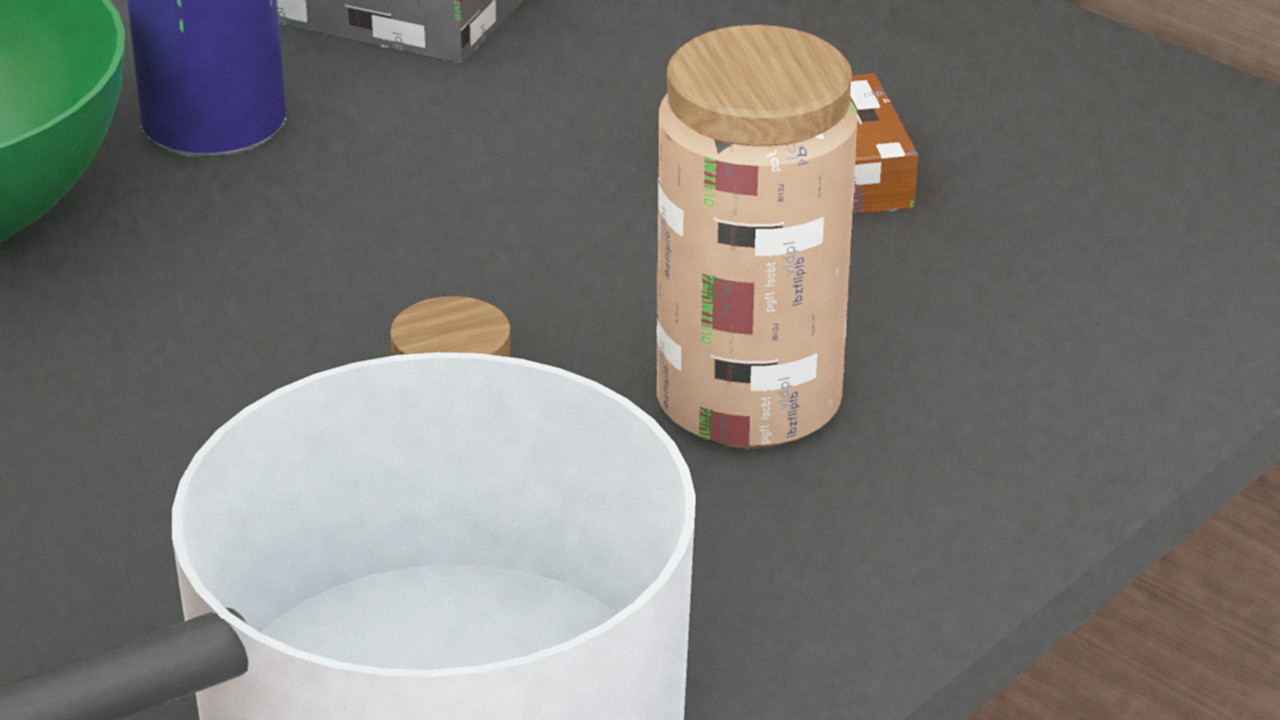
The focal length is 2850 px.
The estimated length of the jar is 6.4 inches.
The jar is roughly 2.8 inches across.
Between the pot at [415, 558] and the jar at [754, 234], the distance is 6.8 inches.
